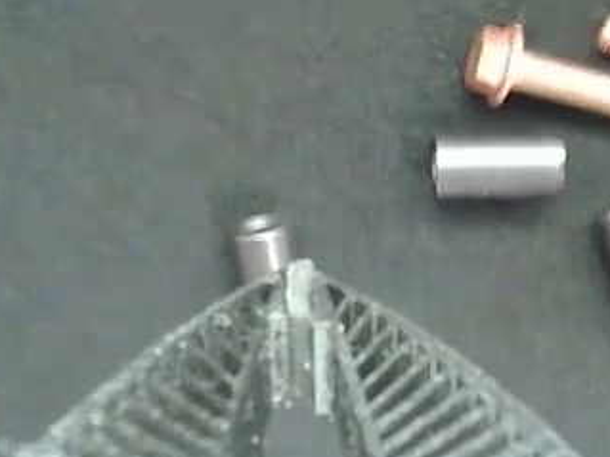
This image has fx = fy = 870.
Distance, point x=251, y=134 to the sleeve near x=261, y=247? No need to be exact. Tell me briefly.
The distance separating point x=251, y=134 and the sleeve near x=261, y=247 is roughly 3 centimetres.
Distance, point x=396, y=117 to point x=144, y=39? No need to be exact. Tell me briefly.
The distance separating point x=396, y=117 and point x=144, y=39 is roughly 7 centimetres.
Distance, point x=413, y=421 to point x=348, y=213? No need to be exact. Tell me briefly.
The distance separating point x=413, y=421 and point x=348, y=213 is roughly 14 centimetres.
